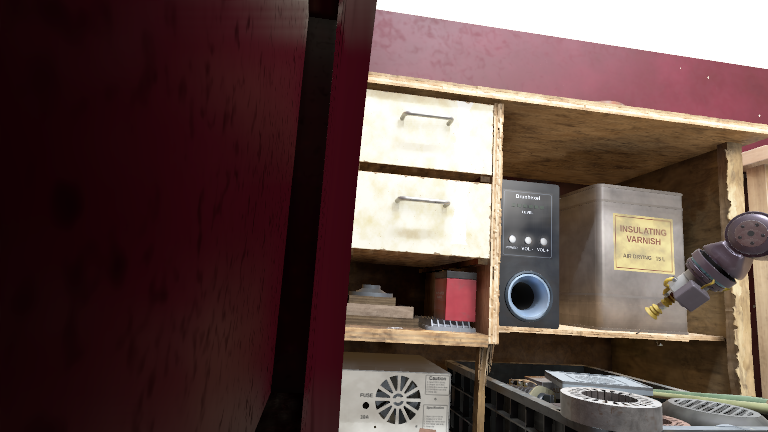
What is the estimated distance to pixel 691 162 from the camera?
1201 mm

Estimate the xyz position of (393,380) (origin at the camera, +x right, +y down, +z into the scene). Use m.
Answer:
(0.024, 0.417, 1.158)

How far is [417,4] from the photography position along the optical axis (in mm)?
1555

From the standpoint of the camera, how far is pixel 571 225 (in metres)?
1.142

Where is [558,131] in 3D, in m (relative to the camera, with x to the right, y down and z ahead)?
(0.413, -0.200, 1.081)

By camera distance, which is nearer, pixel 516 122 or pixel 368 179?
pixel 368 179

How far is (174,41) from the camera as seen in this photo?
28.5cm

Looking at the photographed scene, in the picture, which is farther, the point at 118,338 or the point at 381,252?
the point at 381,252

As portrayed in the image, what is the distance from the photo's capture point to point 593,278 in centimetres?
104.0

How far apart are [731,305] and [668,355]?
0.262 metres

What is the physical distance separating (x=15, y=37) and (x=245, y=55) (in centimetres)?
39.8

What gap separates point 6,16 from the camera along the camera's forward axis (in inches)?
5.44

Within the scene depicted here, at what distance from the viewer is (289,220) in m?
1.475

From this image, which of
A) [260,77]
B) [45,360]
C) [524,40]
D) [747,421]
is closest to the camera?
[45,360]

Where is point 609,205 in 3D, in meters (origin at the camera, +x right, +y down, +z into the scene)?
(0.520, -0.024, 1.054)

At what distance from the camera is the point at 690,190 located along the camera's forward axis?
119.6cm

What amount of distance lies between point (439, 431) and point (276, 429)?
37.6 centimetres

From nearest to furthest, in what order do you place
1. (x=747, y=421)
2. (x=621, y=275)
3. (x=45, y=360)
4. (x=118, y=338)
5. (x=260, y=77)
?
(x=45, y=360), (x=118, y=338), (x=260, y=77), (x=747, y=421), (x=621, y=275)

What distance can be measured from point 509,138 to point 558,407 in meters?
0.658

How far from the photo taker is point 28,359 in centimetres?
16.4

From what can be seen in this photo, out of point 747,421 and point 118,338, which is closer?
point 118,338

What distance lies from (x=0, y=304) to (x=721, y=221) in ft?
4.255

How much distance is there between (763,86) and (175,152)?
2160 millimetres
